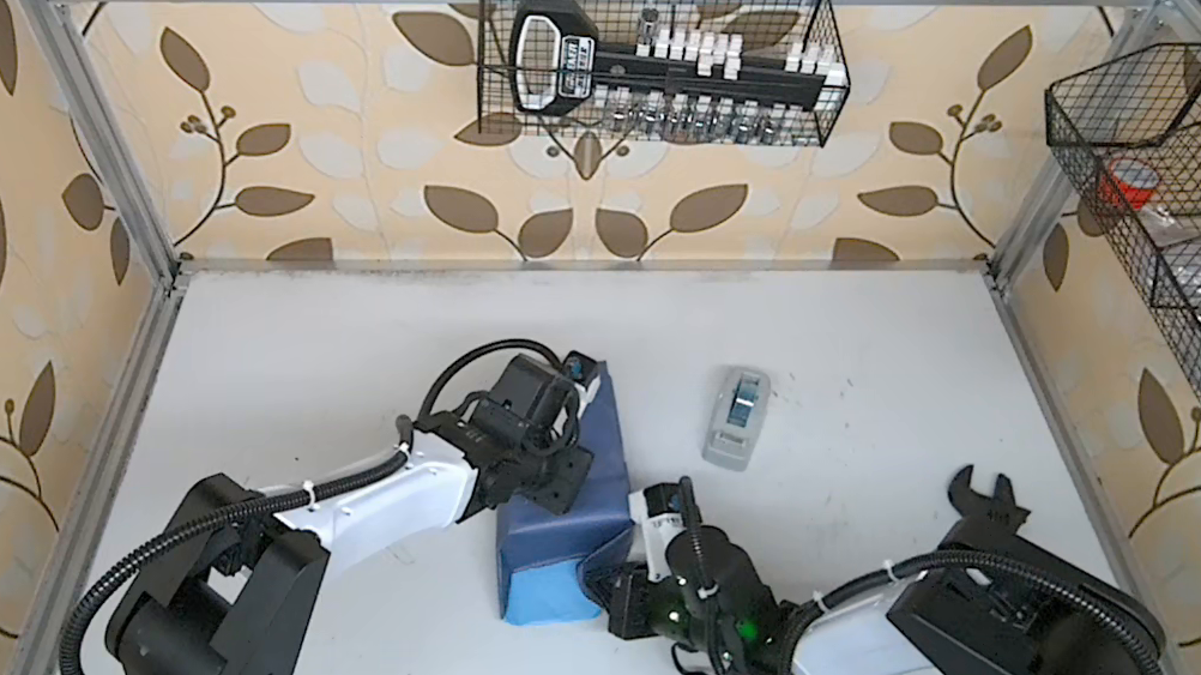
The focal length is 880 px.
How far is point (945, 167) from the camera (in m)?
1.138
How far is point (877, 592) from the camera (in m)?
0.592
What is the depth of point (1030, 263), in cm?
121.5
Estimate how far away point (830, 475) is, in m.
1.015
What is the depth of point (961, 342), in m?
1.160
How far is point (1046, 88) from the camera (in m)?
0.864
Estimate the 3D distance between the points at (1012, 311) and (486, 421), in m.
0.872
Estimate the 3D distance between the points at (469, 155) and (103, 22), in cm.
43.9
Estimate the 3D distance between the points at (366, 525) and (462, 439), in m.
0.135
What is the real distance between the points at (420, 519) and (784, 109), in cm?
54.7
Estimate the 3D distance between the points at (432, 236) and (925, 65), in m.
0.649
